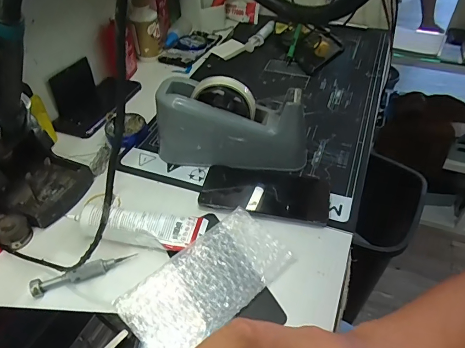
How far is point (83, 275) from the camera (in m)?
0.389
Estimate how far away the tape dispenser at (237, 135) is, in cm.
50.8
